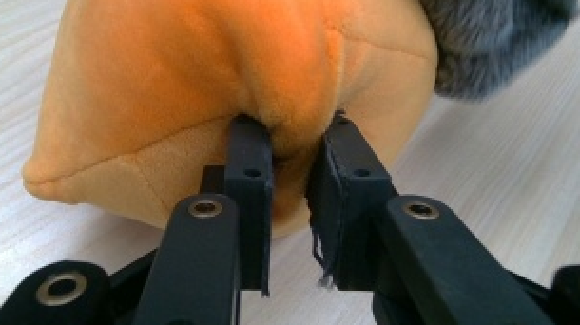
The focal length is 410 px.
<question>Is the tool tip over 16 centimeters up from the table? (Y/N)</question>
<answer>N</answer>
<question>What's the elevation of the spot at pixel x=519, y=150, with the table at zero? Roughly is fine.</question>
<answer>0 centimeters</answer>
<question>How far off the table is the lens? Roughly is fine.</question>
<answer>17 centimeters</answer>
